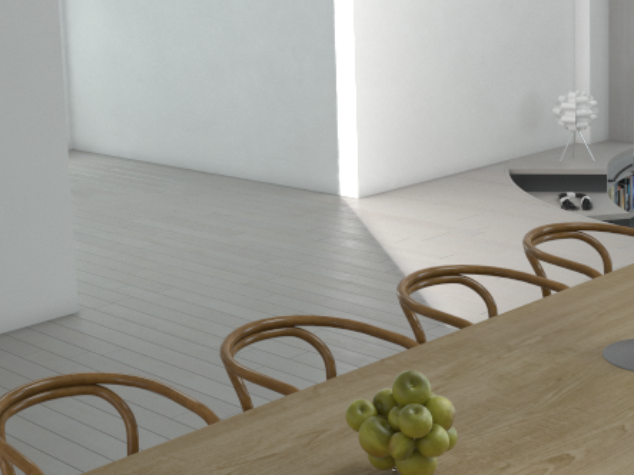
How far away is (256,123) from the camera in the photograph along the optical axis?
30.4ft

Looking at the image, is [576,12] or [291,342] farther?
[576,12]

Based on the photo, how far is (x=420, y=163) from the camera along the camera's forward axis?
9.14 metres

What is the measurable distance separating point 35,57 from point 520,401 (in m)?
3.68

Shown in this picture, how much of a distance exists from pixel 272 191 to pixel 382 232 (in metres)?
1.48

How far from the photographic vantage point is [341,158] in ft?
28.7

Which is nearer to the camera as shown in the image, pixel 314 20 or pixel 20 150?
pixel 20 150

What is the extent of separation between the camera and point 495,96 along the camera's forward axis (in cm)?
968

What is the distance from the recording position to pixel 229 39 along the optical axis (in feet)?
30.5

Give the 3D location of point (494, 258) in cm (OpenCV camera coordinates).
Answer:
(97, 11, 714)

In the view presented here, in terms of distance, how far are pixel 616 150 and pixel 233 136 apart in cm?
300

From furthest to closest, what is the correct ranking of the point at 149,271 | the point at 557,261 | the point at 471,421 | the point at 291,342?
the point at 149,271 → the point at 291,342 → the point at 557,261 → the point at 471,421

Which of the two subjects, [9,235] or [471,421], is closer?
[471,421]

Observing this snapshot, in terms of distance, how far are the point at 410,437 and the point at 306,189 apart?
6.66m

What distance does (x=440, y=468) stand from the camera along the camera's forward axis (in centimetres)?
258

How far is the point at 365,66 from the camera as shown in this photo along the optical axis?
338 inches

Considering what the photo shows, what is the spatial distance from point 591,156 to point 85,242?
4.07 meters

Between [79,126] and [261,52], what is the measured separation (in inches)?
96.7

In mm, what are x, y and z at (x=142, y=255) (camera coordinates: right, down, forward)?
(-1017, 106, 7374)

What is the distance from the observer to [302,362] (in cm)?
556

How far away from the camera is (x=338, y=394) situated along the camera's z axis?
9.76ft

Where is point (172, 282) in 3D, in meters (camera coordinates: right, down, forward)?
(-0.77, 0.24, 6.81)

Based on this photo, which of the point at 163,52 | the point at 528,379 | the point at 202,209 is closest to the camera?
the point at 528,379
